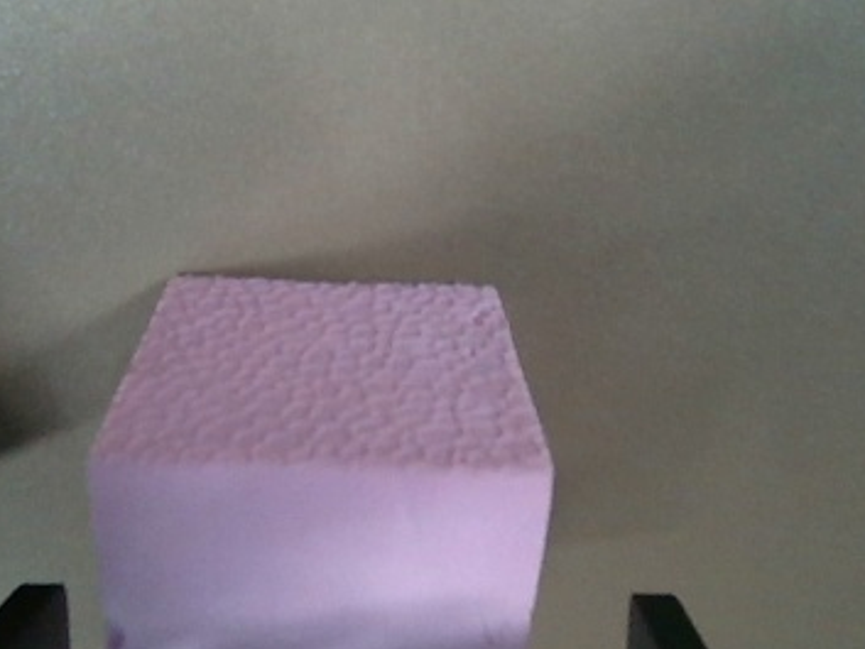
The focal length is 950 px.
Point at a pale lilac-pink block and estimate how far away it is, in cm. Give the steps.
Position in the image: (322, 478)
Edge pixels: (98, 542), (541, 548)
Apparent size = √((541 − 98)² + (548 − 542)²) = 443 px
True size ≈ 5.9 cm
Depth = focal length × true size / apparent size = 950 × 5.9 / 443 = 12.7 cm
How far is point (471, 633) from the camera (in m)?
0.133
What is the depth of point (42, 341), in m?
0.176
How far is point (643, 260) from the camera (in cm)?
17.4
